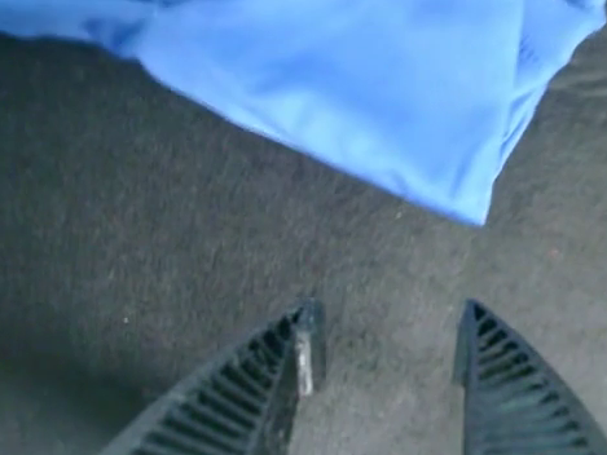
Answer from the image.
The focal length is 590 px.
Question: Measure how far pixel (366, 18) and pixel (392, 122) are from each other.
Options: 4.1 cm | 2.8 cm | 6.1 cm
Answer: 4.1 cm

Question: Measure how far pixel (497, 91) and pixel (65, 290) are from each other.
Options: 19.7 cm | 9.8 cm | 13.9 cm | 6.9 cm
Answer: 19.7 cm

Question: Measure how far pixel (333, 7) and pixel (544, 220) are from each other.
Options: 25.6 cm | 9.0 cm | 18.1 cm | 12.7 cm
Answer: 12.7 cm

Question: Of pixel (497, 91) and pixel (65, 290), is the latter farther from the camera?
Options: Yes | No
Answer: Yes

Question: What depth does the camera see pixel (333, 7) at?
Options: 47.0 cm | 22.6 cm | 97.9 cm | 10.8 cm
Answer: 22.6 cm

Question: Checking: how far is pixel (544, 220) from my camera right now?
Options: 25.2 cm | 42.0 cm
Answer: 25.2 cm

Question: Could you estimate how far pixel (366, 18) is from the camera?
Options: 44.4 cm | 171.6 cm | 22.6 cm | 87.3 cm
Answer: 22.6 cm

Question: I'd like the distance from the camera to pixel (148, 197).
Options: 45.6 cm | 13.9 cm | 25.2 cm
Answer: 25.2 cm

